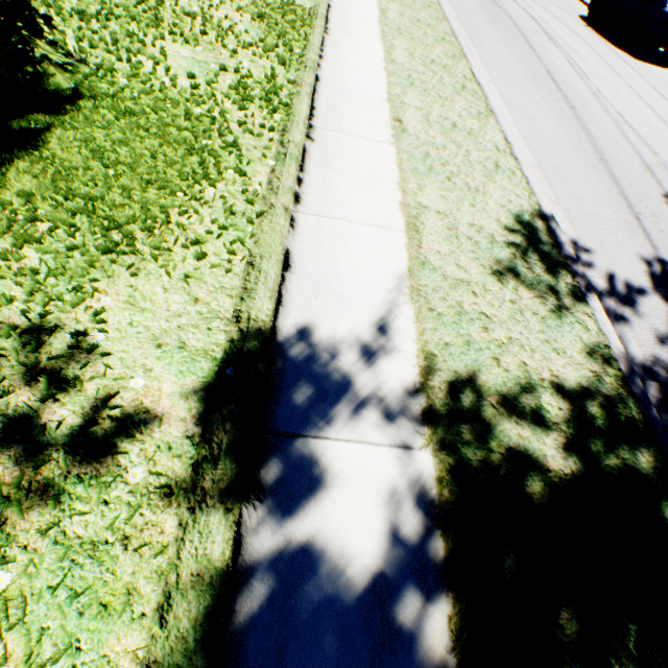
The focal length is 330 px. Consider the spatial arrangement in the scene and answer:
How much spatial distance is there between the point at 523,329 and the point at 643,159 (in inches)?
245

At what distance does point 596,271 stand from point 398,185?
260 centimetres

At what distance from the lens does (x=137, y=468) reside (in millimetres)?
1912

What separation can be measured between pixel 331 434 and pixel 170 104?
4.38 meters

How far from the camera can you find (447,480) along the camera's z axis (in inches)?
85.2

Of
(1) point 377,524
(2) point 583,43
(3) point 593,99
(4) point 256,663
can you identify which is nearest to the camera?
(4) point 256,663

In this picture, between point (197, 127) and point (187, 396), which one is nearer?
point (187, 396)

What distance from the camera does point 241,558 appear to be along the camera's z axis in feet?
5.71

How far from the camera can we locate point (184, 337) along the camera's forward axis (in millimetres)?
2467

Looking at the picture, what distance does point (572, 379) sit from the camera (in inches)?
112

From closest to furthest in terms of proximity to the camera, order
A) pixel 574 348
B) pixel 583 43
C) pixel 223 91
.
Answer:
pixel 574 348 → pixel 223 91 → pixel 583 43

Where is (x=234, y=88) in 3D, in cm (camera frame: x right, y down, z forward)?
(-138, -340, 462)

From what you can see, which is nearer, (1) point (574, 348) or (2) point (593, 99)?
(1) point (574, 348)

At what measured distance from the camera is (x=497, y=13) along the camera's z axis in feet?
36.6

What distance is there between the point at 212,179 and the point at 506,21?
1300cm

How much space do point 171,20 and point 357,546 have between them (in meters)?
7.94

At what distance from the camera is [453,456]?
7.42ft

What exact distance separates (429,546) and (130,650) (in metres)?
1.55

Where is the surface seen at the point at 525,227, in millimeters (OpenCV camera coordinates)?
(2307, -1289, 4023)

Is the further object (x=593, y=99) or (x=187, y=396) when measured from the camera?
(x=593, y=99)

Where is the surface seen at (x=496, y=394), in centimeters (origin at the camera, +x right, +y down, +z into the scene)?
(127, 47, 261)

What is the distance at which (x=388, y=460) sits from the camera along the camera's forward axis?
2168 millimetres

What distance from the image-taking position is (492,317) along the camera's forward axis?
10.1 ft
